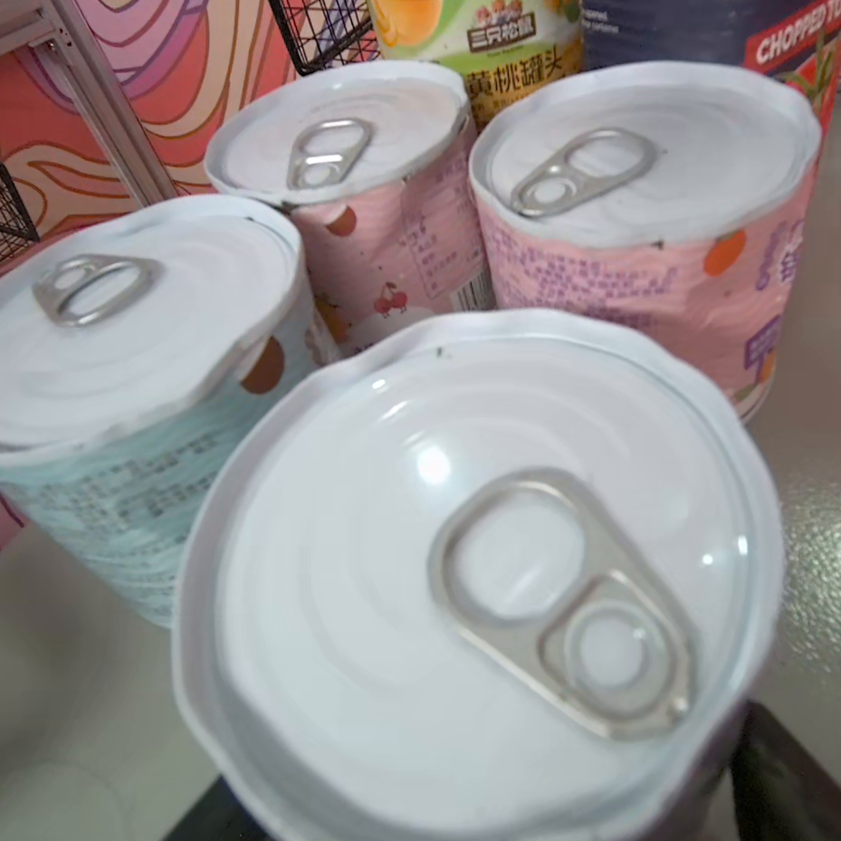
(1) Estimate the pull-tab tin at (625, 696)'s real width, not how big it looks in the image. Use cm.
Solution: 1.9 cm.
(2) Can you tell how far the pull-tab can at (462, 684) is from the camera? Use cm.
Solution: 6.5 cm.
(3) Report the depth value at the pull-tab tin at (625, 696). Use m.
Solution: 0.062 m.
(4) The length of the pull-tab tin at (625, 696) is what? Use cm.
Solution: 3.3 cm.
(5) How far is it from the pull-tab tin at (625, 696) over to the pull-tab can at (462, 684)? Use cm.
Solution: 1.7 cm.
